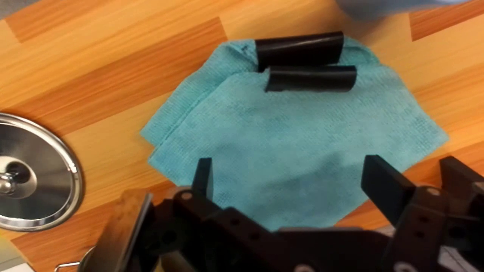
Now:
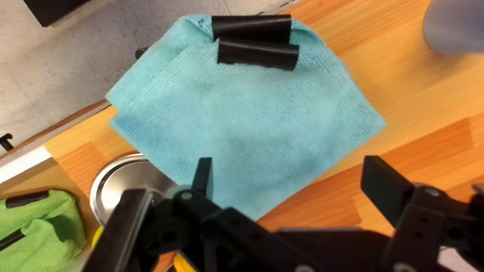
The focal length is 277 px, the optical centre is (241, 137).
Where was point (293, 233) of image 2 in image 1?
on the gripper
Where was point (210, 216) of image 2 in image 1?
on the gripper
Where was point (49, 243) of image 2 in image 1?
out of view
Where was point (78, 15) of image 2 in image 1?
out of view
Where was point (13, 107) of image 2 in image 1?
out of view
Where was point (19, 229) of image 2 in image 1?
out of view
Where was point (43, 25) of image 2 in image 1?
out of view
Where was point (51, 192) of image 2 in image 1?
out of view
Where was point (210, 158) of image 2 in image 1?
on the gripper
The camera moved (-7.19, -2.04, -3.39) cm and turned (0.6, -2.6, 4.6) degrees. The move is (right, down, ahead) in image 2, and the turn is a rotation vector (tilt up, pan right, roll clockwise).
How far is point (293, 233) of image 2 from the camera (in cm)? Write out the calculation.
Match in image 1: it moves with the camera, so can't triangulate
Depth by eye ~ 9.4 cm
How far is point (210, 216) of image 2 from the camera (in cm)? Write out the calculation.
Match in image 1: it moves with the camera, so can't triangulate
Depth by eye ~ 9.4 cm
